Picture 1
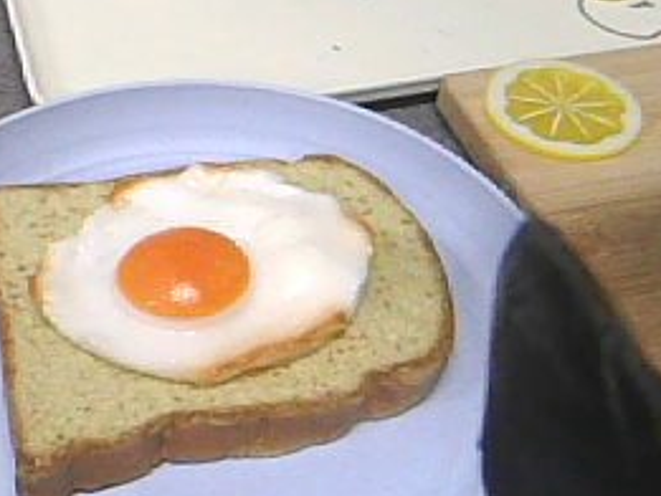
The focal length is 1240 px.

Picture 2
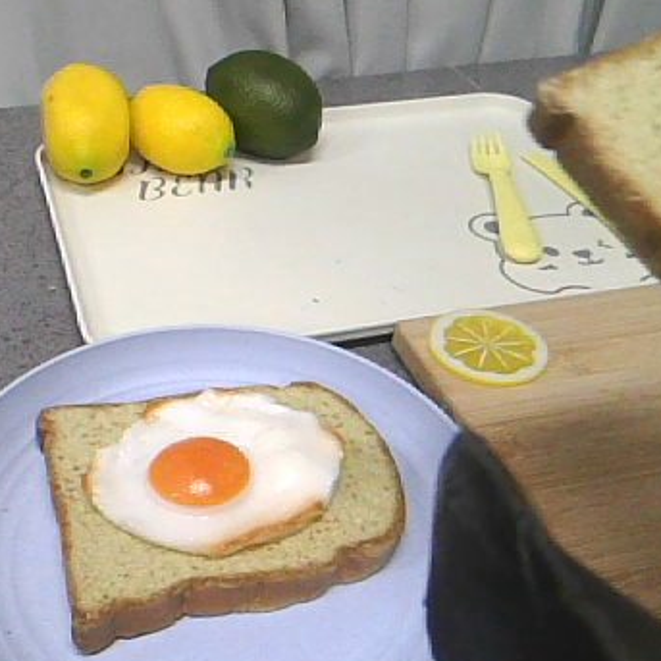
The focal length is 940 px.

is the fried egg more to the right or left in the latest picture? left
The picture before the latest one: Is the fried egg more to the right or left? left
